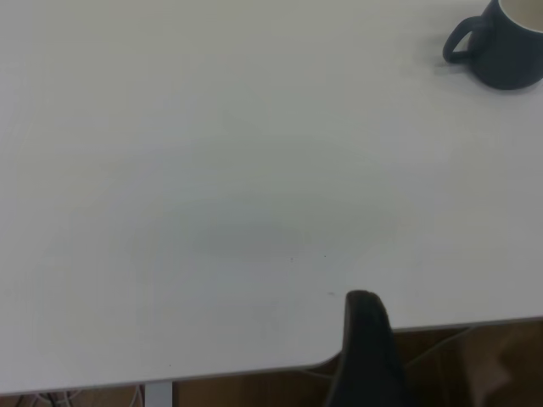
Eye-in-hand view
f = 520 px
### Give me the depth of the grey cup at x=502, y=47. I need it in m. Number only.
0.523

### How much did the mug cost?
I can't tell the mug's price from a photo.

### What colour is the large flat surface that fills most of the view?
It is white or very pale grey.

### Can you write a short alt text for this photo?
A mostly empty tabletop seen from above, with a mug near one corner and part of a gripper at the bottom edge.

### Depth estimate for point x=69, y=381, please. I need it in m. Number only.
0.442

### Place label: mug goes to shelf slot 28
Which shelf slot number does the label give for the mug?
Slot 28

